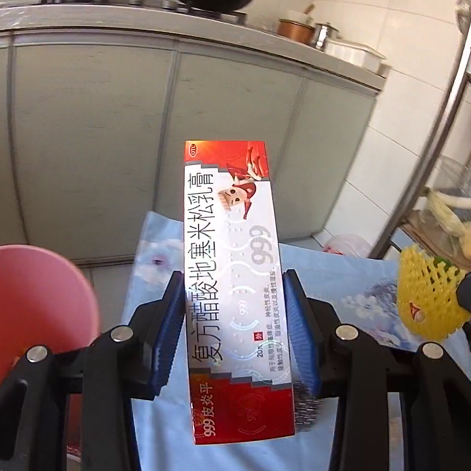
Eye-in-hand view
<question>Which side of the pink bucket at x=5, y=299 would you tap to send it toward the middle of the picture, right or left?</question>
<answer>left</answer>
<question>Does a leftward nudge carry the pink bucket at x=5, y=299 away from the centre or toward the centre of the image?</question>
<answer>away from the centre</answer>
